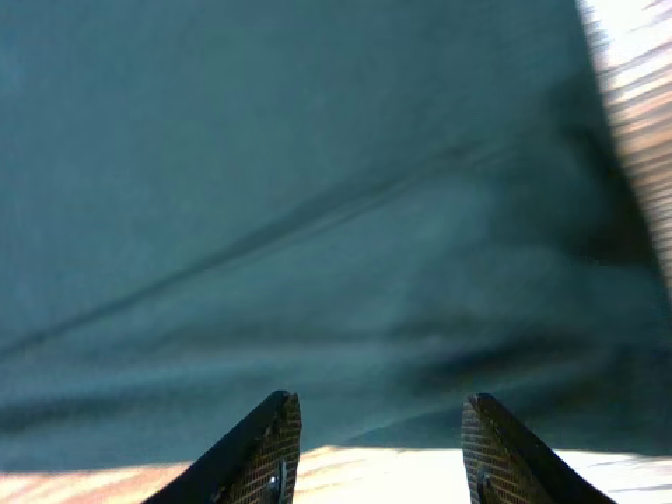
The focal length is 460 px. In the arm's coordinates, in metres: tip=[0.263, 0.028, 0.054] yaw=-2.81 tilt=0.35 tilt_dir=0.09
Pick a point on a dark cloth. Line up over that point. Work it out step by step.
Dark cloth: pixel (282, 195)
Going straight down, the gripper lands at: (444, 292)
Gap right in the picture ≈ -0.060 m
Gap up in the picture ≈ 0.027 m
Picture right, in the arm's axes = (cos(yaw), sin(yaw)) = (cos(-2.81), sin(-2.81)) = (-0.946, -0.326)
Picture up, in the arm's axes = (-sin(yaw), cos(yaw)) = (0.326, -0.946)
Move = gap right × picture right + gap up × picture up = -0.060 × (-0.946, -0.326) + 0.027 × (0.326, -0.946) = (0.066, -0.006) m
New position = tip + move = (0.263, 0.028) + (0.066, -0.006) = (0.329, 0.022) m
Length of the move = √(0.066² + (-0.006)²) = 0.066 m
Lined up already (within 0.02 m)? 0.066 ≥ 0.02, so no
